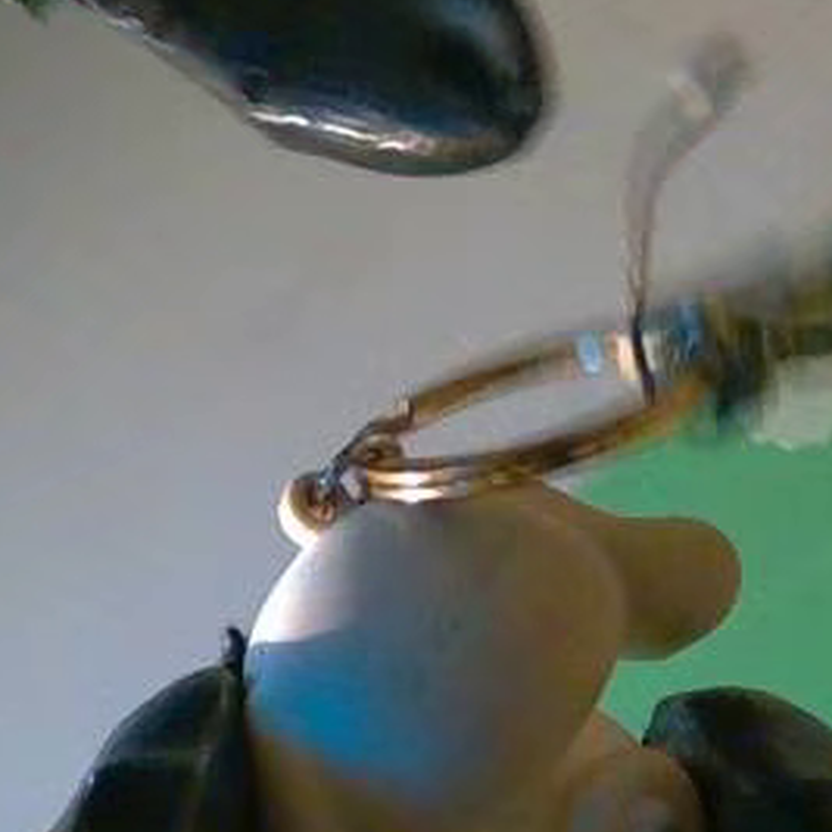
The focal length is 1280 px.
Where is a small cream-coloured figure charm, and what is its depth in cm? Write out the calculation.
Position in the image: (475, 827)
Endpoints: (265, 817), (694, 792)
Apparent span = sqrt((694 - 265)^2 + (817 - 792)^2) = 430 px
Actual span ≈ 3.0 cm
Distance from the camera = focal length * actual span / apparent span = 1280 * 3.0 / 430 = 8.9 cm
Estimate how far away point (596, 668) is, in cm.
9.2
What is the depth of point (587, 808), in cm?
8.7
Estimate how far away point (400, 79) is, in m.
0.134
